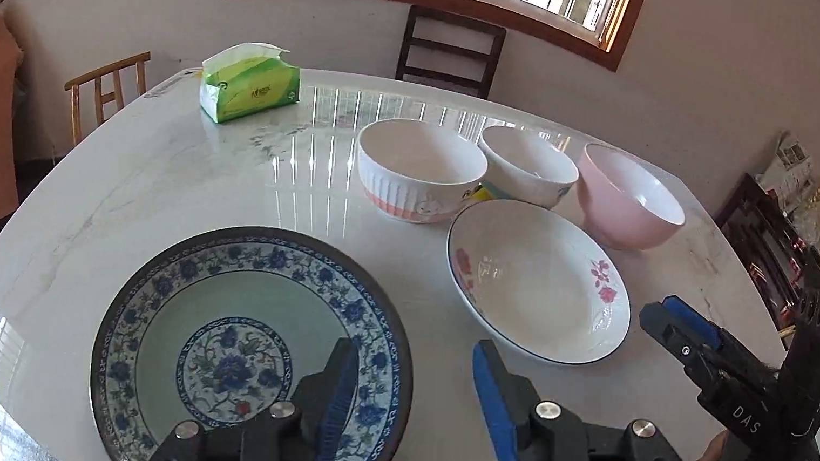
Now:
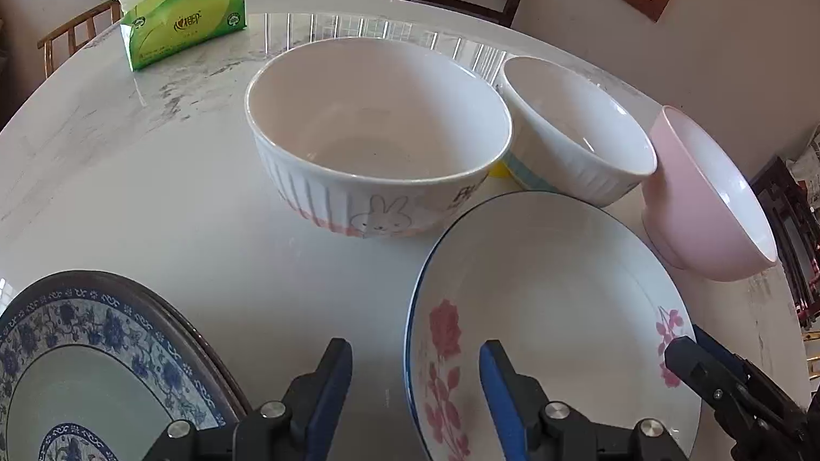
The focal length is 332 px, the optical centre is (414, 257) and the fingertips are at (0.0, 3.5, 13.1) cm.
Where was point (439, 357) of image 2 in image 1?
[460, 266]
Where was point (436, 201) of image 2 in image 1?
[454, 197]
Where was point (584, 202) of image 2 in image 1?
[536, 205]
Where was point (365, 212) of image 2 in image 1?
[423, 201]
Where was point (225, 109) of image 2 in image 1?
[309, 157]
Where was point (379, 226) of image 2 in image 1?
[428, 210]
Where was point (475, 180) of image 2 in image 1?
[470, 188]
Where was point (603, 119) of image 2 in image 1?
[546, 157]
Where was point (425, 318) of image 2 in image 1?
[453, 253]
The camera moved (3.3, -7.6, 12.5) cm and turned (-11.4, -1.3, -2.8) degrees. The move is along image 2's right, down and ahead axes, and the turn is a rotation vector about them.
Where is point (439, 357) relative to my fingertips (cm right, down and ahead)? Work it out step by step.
In image 1: (460, 266)
Lens distortion: small
Corrected for the turn = (460, 266) rotated by (11.4, 1.3, 2.8) degrees = (470, 202)
Parallax in y = 202 − 357 = -155 px
Pixels from centre = 202 − 257 = -55 px
Depth = (focal length × move down − pixels from centre × move ahead) ÷ parallax = (332 × (-7.6) − (-55) × 12.5) ÷ (-155) = (-2523.2 − (-687.5)) ÷ (-155) = -1835.7 ÷ (-155) = 11.8 cm
Right of the camera = (x − centre x) × depth ÷ focal length = (439 − 414) × 11.8 ÷ 332 = 0.9 cm
Down from the camera = (y − centre y) × depth ÷ focal length = (357 − 257) × 11.8 ÷ 332 = 3.6 cm
From the fingertips = (right, down, depth) − fingertips = (0.9, 3.6, 11.8) − (0.0, 3.5, 13.1) = (0.9, 0.1, -1.3) cm
Is that point where the fingertips would close? yes
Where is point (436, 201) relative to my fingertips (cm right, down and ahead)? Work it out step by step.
In image 1: (454, 197)
Lens distortion: small
Corrected for the turn = (454, 197) rotated by (11.4, 1.3, 2.8) degrees = (469, 127)
Parallax in y = 127 − 201 = -74 px
Pixels from centre = 127 − 257 = -130 px
Depth = (focal length × move down − pixels from centre × move ahead) ÷ parallax = (332 × (-7.6) − (-130) × 12.5) ÷ (-74) = (-2523.2 − (-1625)) ÷ (-74) = -898.2 ÷ (-74) = 12.1 cm
Right of the camera = (x − centre x) × depth ÷ focal length = (436 − 414) × 12.1 ÷ 332 = 0.8 cm
Down from the camera = (y − centre y) × depth ÷ focal length = (201 − 257) × 12.1 ÷ 332 = -2.0 cm
From the fingertips = (right, down, depth) − fingertips = (0.8, -2.0, 12.1) − (0.0, 3.5, 13.1) = (0.8, -5.5, -1.0) cm
Is that point where the fingertips would close? no
